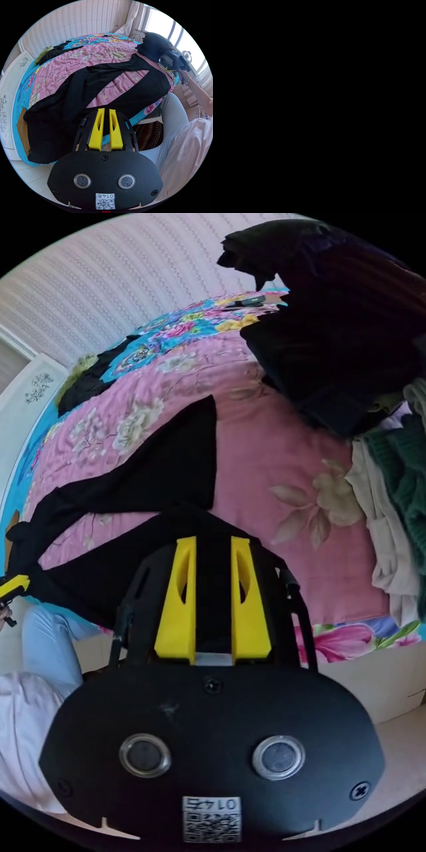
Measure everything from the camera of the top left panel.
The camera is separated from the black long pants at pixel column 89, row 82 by 29.3 centimetres.
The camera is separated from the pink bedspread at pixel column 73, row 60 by 38.2 centimetres.
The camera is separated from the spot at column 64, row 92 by 25.8 centimetres.
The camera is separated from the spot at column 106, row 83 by 30.7 centimetres.
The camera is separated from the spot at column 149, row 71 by 39.0 centimetres.
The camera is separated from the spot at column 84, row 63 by 37.2 centimetres.
